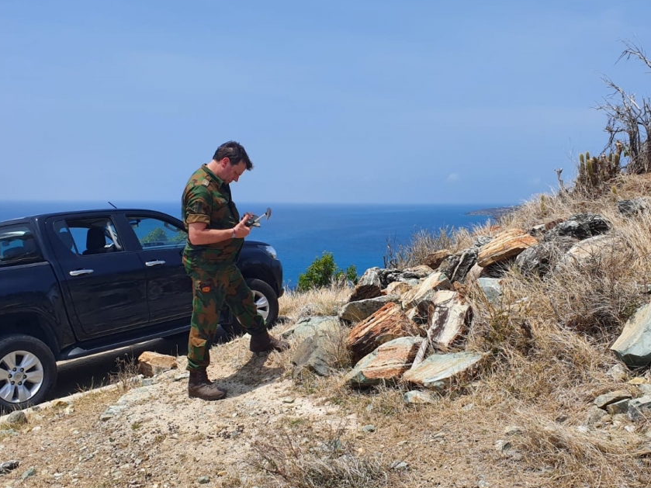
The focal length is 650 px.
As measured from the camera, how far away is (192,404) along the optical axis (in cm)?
554

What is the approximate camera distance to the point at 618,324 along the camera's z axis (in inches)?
186

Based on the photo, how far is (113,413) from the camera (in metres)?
5.65

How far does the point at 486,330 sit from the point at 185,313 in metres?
4.14

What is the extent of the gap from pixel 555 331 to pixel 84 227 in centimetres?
546

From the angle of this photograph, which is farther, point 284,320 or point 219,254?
point 284,320

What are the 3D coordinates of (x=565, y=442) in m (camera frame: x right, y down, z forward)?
(1.36, 1.13, 3.57)

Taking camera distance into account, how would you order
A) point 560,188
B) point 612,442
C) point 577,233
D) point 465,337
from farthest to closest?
1. point 560,188
2. point 577,233
3. point 465,337
4. point 612,442

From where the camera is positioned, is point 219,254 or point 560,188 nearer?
point 219,254

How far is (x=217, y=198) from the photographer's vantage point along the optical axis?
5.52m

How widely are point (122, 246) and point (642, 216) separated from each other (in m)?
5.69

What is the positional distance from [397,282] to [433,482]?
3863 millimetres

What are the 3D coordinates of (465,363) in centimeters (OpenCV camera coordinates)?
(105, 90, 478)

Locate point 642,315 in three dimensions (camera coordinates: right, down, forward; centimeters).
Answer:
(229, 52, 455)

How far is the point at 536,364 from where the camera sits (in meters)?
4.49

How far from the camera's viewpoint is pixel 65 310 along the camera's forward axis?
7.00 meters

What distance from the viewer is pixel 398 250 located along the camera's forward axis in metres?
10.8

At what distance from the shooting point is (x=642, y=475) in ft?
10.5

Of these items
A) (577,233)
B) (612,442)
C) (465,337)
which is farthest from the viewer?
(577,233)

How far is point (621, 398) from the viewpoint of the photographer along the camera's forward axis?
3.91 m

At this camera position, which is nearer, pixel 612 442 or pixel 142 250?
pixel 612 442

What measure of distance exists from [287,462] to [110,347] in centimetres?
396

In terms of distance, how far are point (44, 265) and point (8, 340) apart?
0.92 metres
